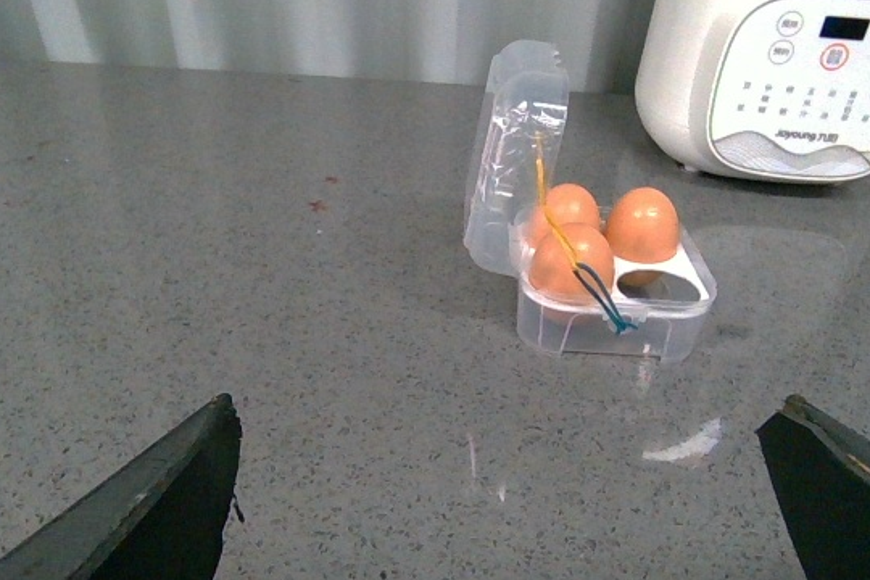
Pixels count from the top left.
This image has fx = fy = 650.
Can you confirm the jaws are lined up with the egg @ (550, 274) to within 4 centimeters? nope
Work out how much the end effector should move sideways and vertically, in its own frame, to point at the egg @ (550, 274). It's 4.4 centimeters to the right and 8.5 centimeters down.
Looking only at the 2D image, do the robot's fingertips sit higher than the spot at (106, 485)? Yep.
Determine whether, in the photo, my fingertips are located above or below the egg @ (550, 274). In the photo, the fingertips are below the egg @ (550, 274).
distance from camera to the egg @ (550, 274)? It's about 31.5 centimeters away.
